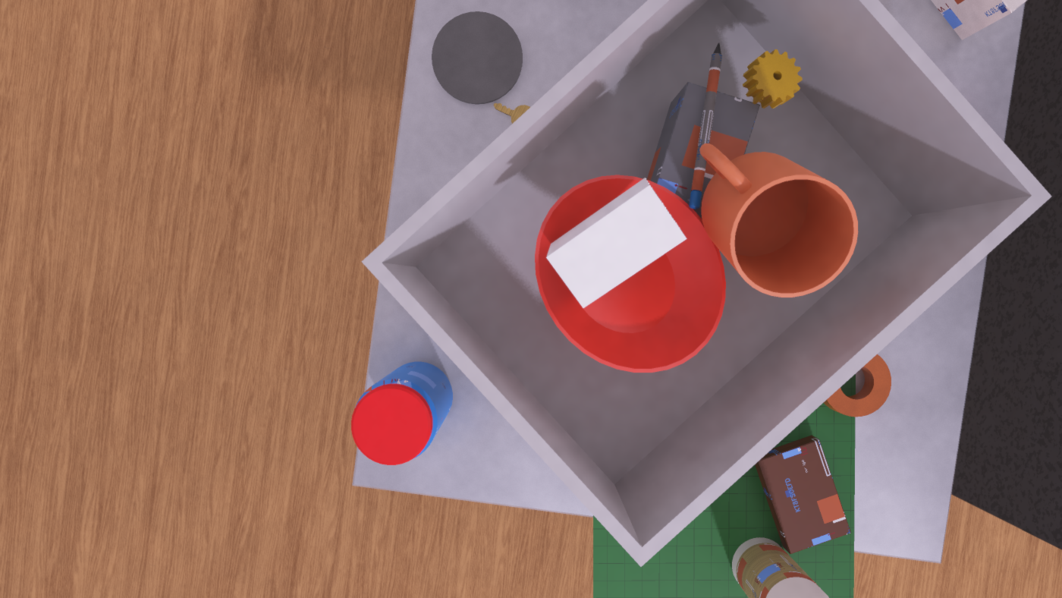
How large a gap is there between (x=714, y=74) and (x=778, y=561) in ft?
1.39

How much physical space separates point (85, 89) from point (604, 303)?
1169 mm

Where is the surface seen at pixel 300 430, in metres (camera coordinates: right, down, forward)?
(-0.412, 0.235, 1.333)

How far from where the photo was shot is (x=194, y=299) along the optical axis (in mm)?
1326

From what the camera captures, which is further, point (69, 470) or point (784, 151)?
point (69, 470)

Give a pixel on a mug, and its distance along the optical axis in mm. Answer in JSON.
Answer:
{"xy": [778, 223], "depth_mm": 609}

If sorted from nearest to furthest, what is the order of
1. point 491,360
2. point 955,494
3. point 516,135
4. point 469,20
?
point 516,135
point 491,360
point 469,20
point 955,494

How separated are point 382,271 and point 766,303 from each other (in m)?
0.37

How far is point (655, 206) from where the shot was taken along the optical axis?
0.52 m

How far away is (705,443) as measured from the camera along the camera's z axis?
0.62 m

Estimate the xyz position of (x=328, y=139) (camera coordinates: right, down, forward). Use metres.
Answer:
(-0.357, -0.282, 1.320)

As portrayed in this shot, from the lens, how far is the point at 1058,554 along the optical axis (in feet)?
4.43

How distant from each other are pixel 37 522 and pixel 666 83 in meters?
1.33

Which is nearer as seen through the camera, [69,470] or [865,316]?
[865,316]

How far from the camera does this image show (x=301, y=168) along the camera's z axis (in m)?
1.32

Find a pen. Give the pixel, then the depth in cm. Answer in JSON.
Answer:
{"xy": [705, 127], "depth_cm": 61.9}

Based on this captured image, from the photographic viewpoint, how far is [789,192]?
600 mm

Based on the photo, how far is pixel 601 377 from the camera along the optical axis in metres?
0.71

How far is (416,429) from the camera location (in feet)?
1.84
